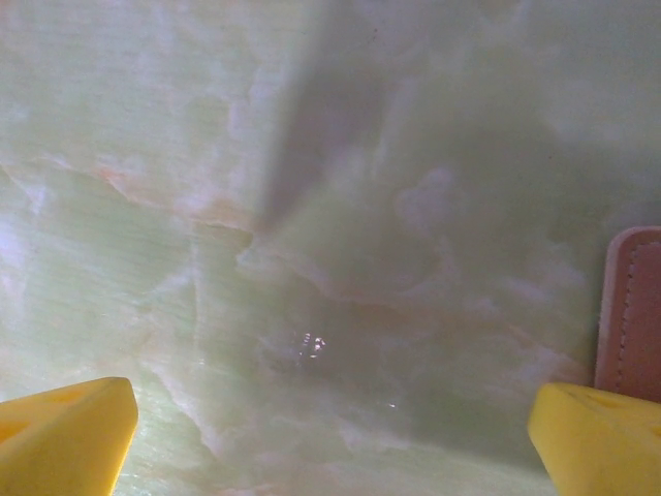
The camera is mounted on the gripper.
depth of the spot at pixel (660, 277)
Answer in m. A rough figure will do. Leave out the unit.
0.08

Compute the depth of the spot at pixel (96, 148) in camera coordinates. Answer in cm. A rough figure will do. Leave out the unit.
10

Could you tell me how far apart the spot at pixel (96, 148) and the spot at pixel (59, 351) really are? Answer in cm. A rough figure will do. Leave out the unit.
6

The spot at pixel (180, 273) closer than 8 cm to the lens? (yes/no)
no

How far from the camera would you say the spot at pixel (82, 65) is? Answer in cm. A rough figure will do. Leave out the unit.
10

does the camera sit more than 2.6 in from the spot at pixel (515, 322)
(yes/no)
yes

